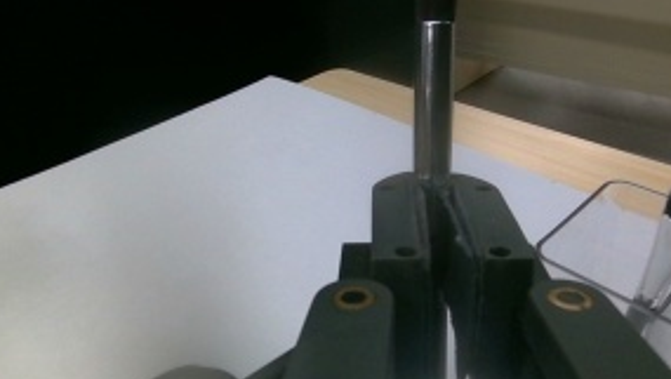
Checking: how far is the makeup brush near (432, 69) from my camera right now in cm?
10.7 cm.

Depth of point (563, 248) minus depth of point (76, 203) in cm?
-27.8 cm.

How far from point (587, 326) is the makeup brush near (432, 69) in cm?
6.4 cm.

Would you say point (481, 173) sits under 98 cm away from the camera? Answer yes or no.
Yes.

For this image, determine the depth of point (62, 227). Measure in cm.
43.2 cm.

